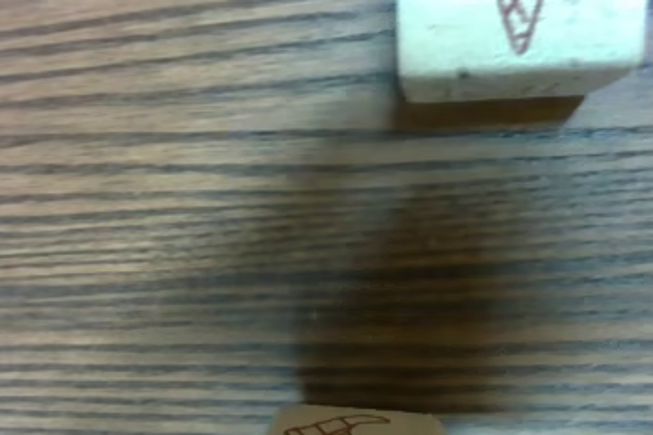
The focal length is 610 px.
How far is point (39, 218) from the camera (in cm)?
12.3
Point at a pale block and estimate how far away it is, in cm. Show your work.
Location: (505, 36)
Endpoints: (399, 39), (644, 39)
Size in pixels = 644 - 399 = 245 px
Physical size: about 3.0 cm
Distance from the camera = focal length * physical size / size in pixels = 610 * 3.0 / 245 = 7.5 cm
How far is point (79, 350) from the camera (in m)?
0.13
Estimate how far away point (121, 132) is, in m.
0.12
